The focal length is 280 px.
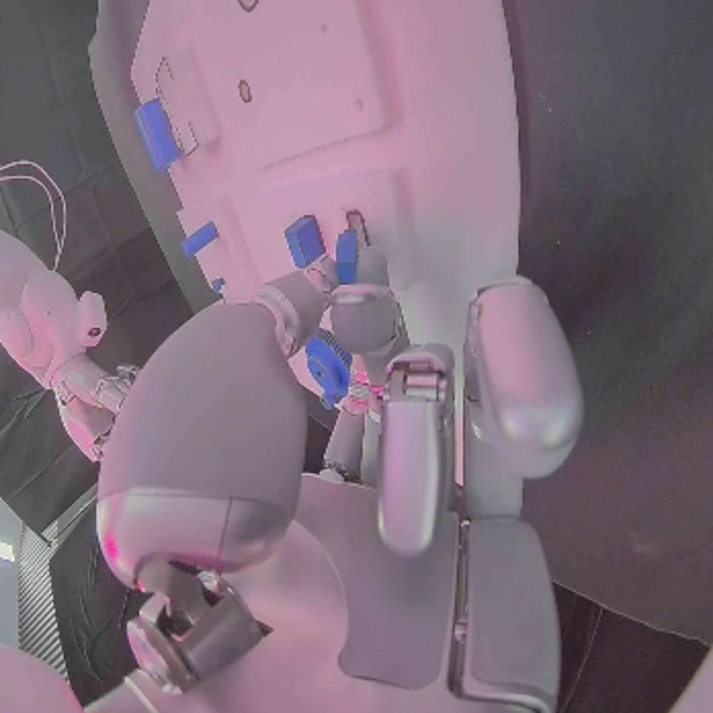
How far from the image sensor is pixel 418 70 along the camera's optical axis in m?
0.080

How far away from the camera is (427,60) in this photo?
0.251 feet

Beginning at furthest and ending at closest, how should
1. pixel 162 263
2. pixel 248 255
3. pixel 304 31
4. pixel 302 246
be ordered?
pixel 162 263, pixel 248 255, pixel 302 246, pixel 304 31

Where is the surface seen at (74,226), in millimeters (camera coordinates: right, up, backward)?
(-955, 341, -577)

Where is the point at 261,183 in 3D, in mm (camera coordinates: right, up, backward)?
(-67, 100, -174)

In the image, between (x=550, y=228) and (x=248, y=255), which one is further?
(x=248, y=255)

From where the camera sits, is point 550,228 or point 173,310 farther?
point 173,310

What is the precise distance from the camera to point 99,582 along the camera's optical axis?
612mm

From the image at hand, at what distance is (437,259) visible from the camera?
0.128 metres

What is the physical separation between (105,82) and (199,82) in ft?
1.389

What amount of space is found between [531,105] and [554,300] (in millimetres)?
65

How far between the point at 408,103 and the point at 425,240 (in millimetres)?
51

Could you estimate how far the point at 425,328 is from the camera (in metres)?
0.161

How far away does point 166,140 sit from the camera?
0.660 feet

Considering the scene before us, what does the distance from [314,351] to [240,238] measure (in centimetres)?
11.2

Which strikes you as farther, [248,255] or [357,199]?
[248,255]

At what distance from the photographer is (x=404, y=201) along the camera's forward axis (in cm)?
11.9

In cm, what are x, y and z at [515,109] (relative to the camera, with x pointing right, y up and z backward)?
(5.8, 6.5, -7.3)

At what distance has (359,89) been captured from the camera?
9.1cm

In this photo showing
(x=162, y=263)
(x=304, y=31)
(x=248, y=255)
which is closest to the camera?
(x=304, y=31)

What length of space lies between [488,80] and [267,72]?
10.8cm

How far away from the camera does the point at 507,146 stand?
81mm

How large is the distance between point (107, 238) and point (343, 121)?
111.2 cm
